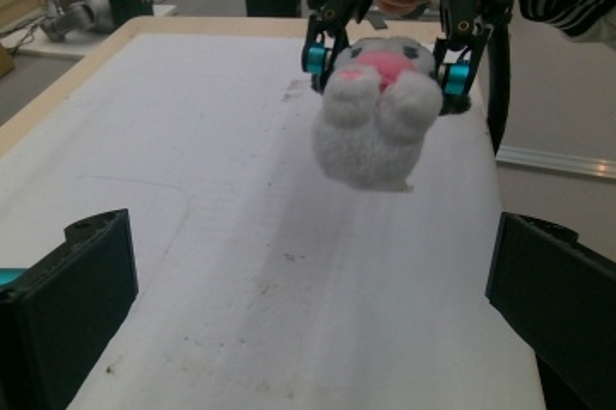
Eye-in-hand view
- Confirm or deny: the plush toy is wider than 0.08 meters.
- no
